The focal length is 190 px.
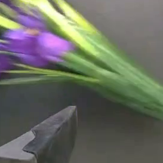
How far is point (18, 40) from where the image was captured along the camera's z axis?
0.397ft

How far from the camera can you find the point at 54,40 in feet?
0.385

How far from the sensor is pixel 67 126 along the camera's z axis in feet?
0.290

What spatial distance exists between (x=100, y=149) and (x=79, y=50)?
0.079m

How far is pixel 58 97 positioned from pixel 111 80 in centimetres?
4.8

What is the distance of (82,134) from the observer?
0.488ft

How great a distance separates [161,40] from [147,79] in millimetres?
40

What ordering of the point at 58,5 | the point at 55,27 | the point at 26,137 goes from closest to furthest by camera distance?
the point at 26,137 < the point at 55,27 < the point at 58,5

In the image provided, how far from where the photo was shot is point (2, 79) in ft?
0.479

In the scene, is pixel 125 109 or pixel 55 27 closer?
pixel 55 27

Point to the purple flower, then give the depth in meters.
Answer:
(28,42), 0.120 meters

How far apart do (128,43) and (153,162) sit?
95 mm

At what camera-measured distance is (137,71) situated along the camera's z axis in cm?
12.5

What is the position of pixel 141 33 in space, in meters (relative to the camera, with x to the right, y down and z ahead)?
(0.046, -0.037, 0.145)

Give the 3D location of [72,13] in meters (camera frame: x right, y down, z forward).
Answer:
(-0.006, -0.048, 0.139)

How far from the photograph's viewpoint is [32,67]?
0.129 m

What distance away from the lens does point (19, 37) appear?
12.1cm

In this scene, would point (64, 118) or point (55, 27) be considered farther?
point (55, 27)
